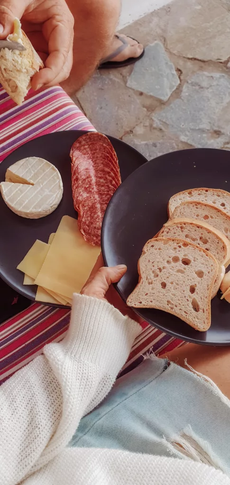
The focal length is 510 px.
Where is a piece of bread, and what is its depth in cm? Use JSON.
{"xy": [176, 280], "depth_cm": 65.5}
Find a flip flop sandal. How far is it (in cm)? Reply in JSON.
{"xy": [118, 51], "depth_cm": 125.1}
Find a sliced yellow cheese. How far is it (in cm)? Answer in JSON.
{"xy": [68, 260], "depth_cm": 73.0}
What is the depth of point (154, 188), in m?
0.712
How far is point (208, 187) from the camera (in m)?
0.712
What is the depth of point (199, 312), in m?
0.634
